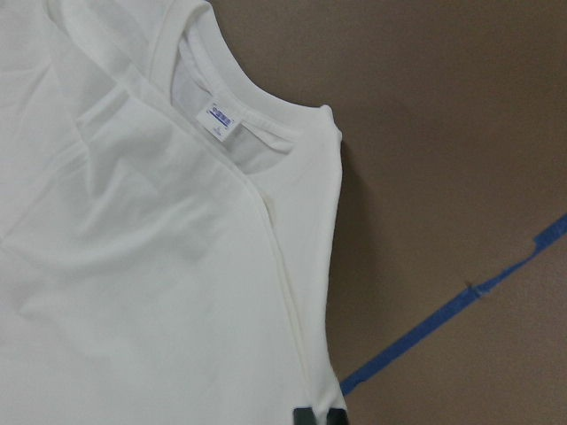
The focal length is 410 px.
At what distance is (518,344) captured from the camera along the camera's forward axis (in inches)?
11.13

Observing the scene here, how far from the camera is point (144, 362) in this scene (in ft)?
1.106

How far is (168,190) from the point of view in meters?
0.335

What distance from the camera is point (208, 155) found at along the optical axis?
0.326 metres

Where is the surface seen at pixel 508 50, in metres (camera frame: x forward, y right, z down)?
(0.277, 0.152, -0.110)

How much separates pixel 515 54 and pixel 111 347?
38.4cm

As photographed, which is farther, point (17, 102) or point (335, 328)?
point (17, 102)

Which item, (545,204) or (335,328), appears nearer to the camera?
(545,204)

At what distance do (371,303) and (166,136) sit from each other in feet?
0.680

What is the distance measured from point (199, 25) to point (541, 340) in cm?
34.2

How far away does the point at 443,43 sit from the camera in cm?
28.7

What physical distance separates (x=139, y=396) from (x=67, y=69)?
11.22 inches

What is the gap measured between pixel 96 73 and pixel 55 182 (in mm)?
102

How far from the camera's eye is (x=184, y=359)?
322mm

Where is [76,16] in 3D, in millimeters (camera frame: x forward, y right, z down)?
(352, -179, -168)

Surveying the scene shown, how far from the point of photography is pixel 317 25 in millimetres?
307

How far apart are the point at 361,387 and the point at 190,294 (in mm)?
152

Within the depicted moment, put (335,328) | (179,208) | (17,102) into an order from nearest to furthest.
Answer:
(335,328)
(179,208)
(17,102)

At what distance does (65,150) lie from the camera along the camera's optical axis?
360 mm

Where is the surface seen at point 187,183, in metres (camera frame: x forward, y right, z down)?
(0.332, -0.079, -0.022)

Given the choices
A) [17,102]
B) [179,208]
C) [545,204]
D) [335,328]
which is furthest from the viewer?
[17,102]

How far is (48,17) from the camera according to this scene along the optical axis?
1.177 feet

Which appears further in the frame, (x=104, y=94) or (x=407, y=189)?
(x=104, y=94)
